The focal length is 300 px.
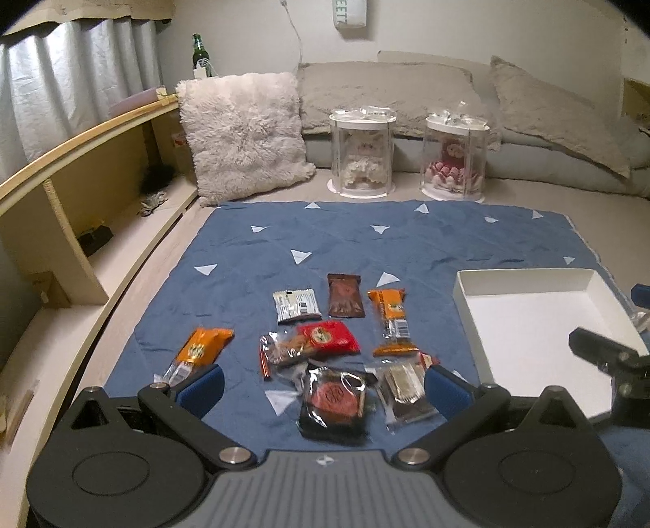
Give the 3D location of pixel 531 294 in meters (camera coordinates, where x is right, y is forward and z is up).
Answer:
(0.374, 0.455, 0.004)

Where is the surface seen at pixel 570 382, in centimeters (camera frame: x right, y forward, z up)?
(36.1, 32.2, -12.5)

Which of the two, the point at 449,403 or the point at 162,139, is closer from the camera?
the point at 449,403

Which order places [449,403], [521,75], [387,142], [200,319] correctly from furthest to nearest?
[521,75], [387,142], [200,319], [449,403]

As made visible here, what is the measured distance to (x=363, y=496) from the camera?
1.90 inches

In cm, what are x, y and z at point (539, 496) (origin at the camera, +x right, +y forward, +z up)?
(4.2, 3.8, -3.9)

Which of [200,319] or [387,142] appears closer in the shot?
[200,319]

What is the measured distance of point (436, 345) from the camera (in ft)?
1.346

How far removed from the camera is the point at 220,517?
0.041 metres

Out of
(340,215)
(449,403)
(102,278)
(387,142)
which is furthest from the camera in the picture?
(387,142)

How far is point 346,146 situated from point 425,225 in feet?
1.079

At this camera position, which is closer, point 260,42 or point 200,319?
point 200,319

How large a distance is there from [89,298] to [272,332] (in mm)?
368

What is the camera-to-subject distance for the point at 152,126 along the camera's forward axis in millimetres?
823

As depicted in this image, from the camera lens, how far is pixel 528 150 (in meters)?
0.827

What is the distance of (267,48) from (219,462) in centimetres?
138.0

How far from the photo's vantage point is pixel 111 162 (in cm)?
66.9

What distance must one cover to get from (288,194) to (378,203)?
25.6 cm

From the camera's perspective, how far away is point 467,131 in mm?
619

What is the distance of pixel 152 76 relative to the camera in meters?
0.812

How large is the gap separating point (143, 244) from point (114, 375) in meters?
0.344

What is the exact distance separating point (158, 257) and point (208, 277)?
0.175 m

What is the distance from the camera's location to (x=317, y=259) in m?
0.564
